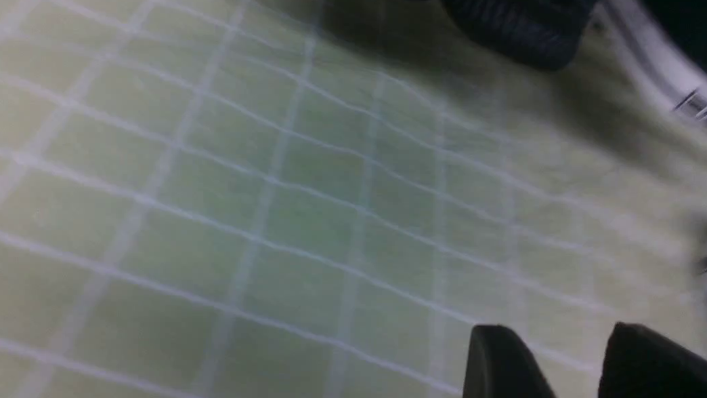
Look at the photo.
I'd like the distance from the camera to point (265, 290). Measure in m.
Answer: Around 0.244m
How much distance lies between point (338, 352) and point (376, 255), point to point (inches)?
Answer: Around 2.4in
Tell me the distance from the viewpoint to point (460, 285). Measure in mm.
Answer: Around 298mm
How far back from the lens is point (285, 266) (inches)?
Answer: Around 10.1in
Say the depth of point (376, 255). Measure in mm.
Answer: Around 286mm
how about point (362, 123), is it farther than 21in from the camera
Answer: Nope
